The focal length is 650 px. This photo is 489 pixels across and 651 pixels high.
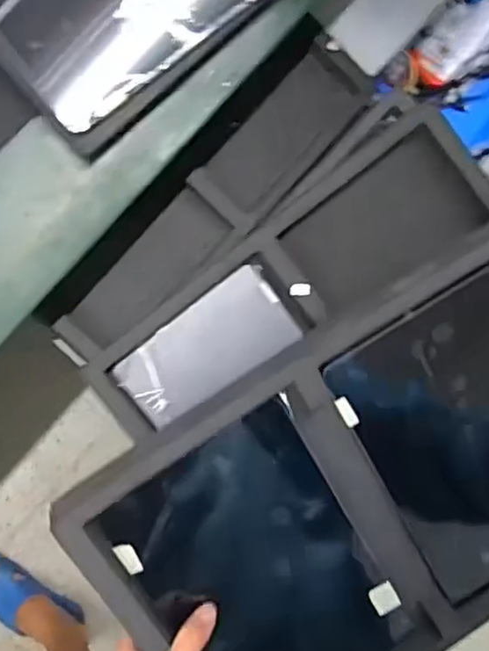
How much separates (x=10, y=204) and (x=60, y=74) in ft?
0.377

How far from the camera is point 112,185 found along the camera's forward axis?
1.776 feet

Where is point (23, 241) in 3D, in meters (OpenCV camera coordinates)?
(-0.188, -0.072, 0.544)

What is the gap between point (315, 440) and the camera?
1.700 ft

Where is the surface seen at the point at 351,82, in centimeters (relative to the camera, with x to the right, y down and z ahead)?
(11.3, -26.1, 69.8)

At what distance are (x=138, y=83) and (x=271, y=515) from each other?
0.480 m

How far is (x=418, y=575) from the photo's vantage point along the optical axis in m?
0.561

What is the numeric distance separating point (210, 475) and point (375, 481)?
27.4 cm

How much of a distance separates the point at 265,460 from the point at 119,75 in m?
0.470

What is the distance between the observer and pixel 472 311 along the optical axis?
526 millimetres

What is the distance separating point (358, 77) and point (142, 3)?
11.03 inches

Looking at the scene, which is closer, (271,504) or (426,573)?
(426,573)

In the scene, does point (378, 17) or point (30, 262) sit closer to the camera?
point (30, 262)

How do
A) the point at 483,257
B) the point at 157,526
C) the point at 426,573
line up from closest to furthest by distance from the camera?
the point at 483,257 → the point at 426,573 → the point at 157,526

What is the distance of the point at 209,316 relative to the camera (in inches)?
25.23

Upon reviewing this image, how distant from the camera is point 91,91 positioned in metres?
0.511

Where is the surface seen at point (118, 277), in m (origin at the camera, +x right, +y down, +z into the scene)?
(-0.140, -0.054, 0.712)

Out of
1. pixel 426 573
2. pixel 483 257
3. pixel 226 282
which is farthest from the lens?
pixel 226 282

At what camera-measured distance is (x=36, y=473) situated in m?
1.238

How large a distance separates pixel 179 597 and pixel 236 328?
0.250 metres

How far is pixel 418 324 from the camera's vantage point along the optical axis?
20.36 inches

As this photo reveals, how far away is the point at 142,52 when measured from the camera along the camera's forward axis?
0.518 metres

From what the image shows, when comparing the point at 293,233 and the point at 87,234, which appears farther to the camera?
the point at 293,233
